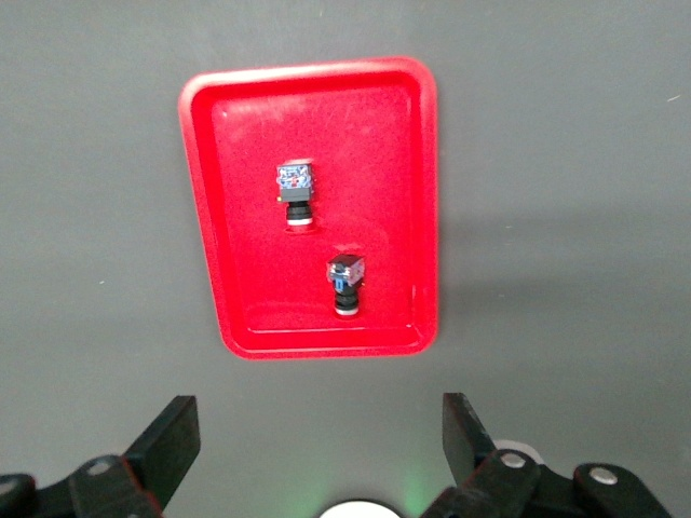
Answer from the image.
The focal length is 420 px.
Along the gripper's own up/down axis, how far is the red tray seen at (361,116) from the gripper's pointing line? up by 195 mm
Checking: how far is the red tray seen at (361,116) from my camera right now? 449 mm
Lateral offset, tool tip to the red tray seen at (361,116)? right by 23 mm
